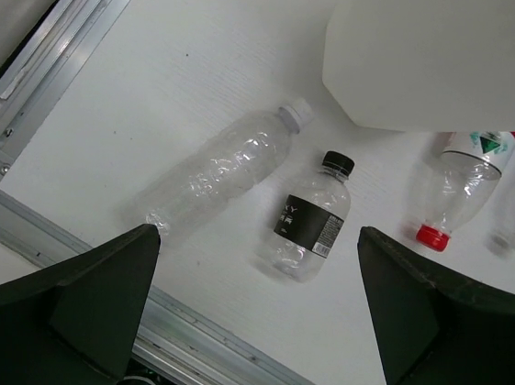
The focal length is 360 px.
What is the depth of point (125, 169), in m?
0.378
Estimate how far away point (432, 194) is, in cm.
42.6
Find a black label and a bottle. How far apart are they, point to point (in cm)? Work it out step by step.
Black label: pixel (306, 224), depth: about 34.6 cm
Bottle: pixel (475, 158), depth: about 39.0 cm
Gap in the image plane: about 20.1 cm
Depth gap = 39.0 - 34.6 = 4.4 cm
Straight-line distance = sqrt(gap in the image plane^2 + depth gap^2) = sqrt(20.1^2 + 4.4^2) = 20.6 cm
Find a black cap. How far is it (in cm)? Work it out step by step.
Location: (334, 159)
Edges: (325, 156), (352, 169)
Apparent size = sqrt((352 - 325)^2 + (169 - 156)^2) = 30 px
Actual size: about 3.1 cm
Distance from the camera = focal length * actual size / apparent size = 360 * 3.1 / 30 = 37.2 cm
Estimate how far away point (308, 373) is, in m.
0.414
